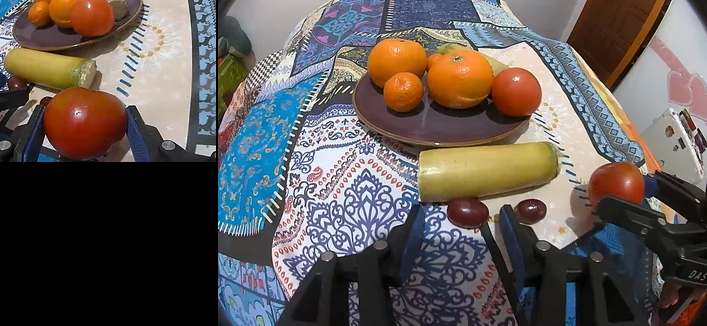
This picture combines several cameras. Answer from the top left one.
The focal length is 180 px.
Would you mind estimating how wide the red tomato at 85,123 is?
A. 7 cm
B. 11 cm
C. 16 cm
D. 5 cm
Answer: D. 5 cm
